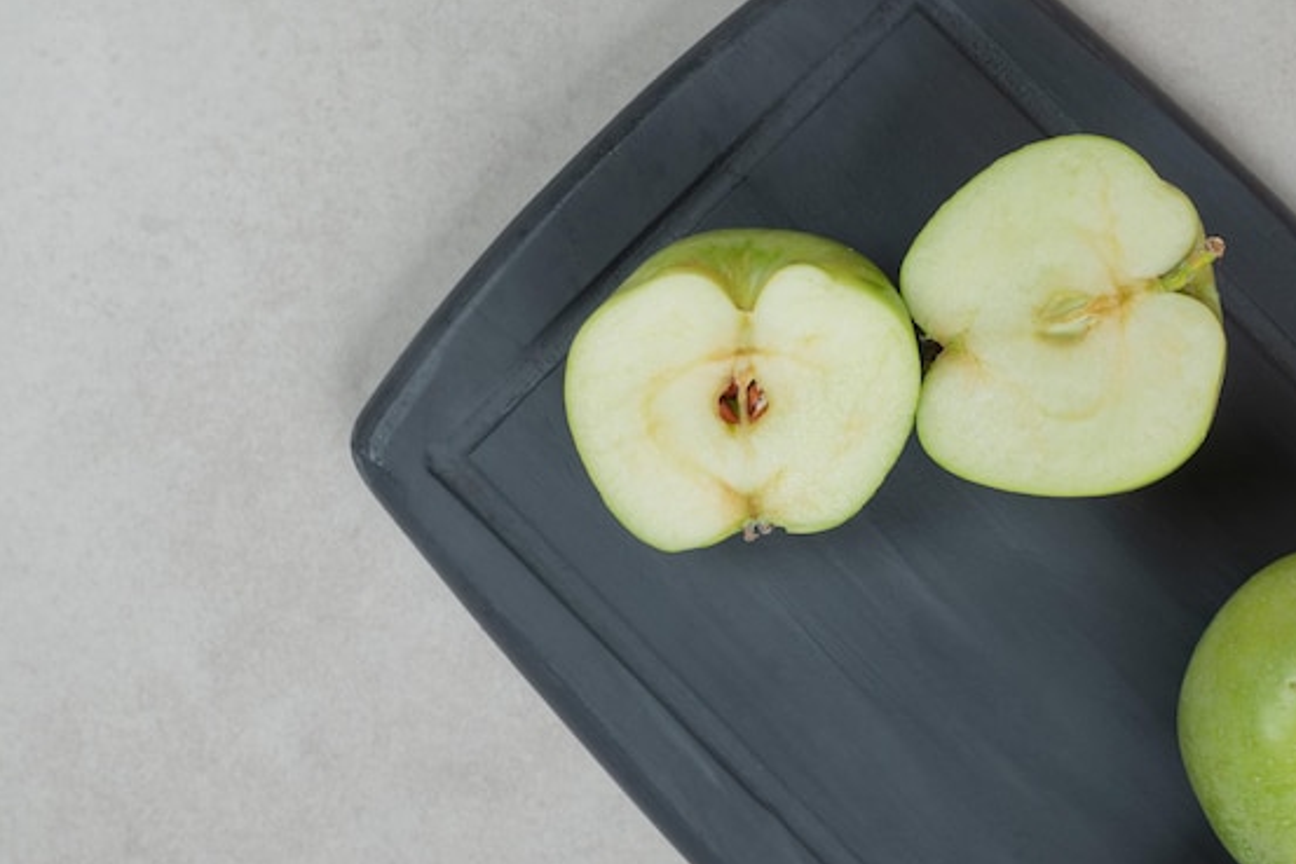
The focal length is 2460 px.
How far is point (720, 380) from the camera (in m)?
0.518
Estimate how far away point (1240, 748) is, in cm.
51.6
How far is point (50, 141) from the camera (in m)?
0.626
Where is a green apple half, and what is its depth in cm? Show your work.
Pixel: (1065, 324)
Edges: (1065, 492), (1069, 136)
Apparent span = √((1069 − 1065)² + (492 − 136)²) = 356 px
Physical span ≈ 7.5 cm
Depth = focal length × physical span ÷ apparent span = 2460 × 7.5 ÷ 356 = 51.8 cm
